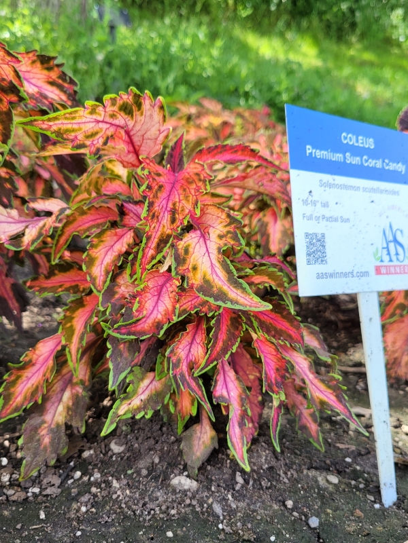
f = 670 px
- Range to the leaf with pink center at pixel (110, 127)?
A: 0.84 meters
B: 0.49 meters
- B
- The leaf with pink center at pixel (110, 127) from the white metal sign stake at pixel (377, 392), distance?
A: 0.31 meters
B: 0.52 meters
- A
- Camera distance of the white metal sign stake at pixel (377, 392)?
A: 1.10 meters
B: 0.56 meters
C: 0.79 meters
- B
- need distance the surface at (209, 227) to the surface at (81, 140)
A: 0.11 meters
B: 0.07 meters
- A
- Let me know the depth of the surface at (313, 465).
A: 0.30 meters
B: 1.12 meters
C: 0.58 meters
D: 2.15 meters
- C
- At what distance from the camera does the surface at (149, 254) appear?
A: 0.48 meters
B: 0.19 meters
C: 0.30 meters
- A
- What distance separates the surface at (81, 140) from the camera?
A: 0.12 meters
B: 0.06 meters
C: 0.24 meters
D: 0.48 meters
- D
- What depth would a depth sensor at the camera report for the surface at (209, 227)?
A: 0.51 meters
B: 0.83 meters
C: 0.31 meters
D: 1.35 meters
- A
